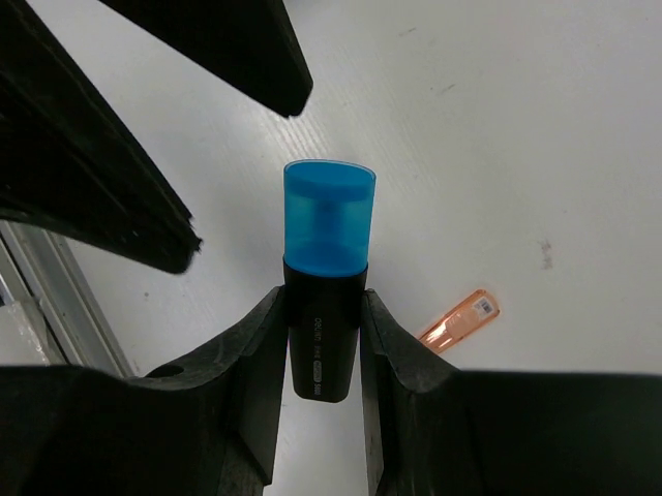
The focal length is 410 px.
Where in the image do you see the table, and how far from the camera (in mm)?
(538, 124), 366 mm

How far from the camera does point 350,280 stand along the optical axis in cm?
12.8

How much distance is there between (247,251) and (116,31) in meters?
0.244

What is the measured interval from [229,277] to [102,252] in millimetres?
122

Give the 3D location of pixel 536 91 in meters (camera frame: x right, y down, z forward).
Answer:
(0.179, -0.140, 0.367)

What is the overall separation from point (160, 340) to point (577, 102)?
439 mm

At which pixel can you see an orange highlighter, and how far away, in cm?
[458,320], 35.4 cm

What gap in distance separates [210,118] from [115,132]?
1.107ft

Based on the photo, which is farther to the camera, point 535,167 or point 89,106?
point 535,167

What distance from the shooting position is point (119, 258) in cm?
37.5

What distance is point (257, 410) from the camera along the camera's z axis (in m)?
0.086

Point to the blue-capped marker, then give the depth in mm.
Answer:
[328,219], 114 mm

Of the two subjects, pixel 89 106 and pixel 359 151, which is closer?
pixel 89 106

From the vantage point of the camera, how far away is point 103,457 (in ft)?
0.122

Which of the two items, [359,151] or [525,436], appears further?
[359,151]

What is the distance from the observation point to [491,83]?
14.49 inches

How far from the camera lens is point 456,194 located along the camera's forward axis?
0.367 m

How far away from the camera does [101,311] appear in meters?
0.375

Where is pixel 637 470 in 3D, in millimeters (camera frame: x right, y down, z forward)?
(21, 16, 29)

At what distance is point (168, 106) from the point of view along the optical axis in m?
0.376
